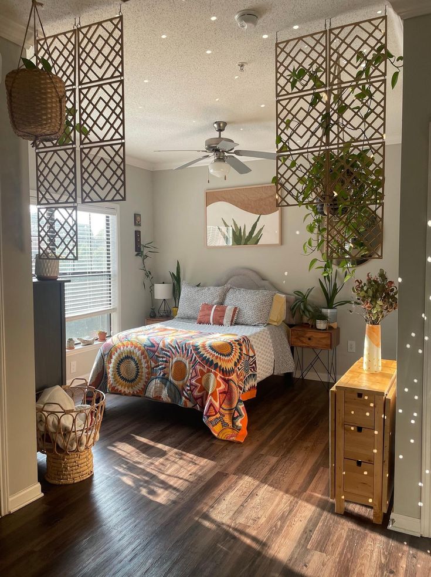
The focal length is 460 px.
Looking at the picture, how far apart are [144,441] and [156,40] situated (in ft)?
9.27

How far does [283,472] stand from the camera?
120 inches

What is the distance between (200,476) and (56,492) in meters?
0.90

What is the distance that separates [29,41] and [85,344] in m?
3.41

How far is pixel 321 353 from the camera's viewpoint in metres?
5.29

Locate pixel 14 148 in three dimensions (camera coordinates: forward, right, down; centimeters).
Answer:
(256, -113, -79)

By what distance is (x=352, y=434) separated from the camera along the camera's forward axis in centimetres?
253

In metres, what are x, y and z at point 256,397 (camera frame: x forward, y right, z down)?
(4.75, 0.43, 1.14)

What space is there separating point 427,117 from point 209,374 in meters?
2.38

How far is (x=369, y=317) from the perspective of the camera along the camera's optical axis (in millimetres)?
2867

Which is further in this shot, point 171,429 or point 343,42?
point 171,429

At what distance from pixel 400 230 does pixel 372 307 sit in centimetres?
65

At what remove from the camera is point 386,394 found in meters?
2.47

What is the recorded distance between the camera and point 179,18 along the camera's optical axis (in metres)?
2.52

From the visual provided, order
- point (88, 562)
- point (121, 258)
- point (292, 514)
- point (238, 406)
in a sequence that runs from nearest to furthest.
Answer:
point (88, 562), point (292, 514), point (238, 406), point (121, 258)

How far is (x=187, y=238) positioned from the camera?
617 centimetres

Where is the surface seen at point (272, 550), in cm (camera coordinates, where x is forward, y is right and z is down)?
(223, 28, 128)

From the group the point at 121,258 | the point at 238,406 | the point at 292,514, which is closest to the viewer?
the point at 292,514

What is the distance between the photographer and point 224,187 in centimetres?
584

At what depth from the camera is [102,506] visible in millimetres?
2623

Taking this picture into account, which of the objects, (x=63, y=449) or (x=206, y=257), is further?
(x=206, y=257)

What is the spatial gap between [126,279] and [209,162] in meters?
1.85

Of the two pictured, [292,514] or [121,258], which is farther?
[121,258]
